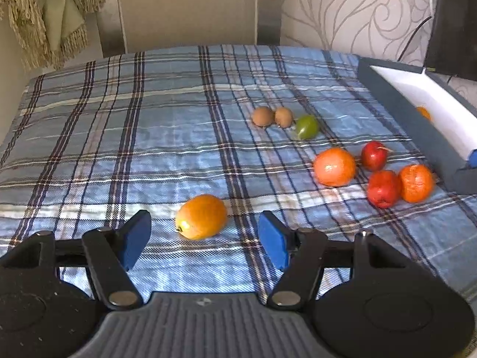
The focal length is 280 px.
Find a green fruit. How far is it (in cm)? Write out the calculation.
Location: (307, 126)
Edges: (307, 114), (307, 139)
Apparent span = 139 - 114 = 25 px
Actual span ≈ 2.7 cm
Distance from the camera = focal length × actual span / apparent span = 280 × 2.7 / 25 = 30.2 cm
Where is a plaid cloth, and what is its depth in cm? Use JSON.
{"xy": [108, 139], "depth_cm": 30.3}
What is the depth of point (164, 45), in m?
0.56
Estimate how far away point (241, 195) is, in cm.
23.3
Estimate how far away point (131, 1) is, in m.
0.49
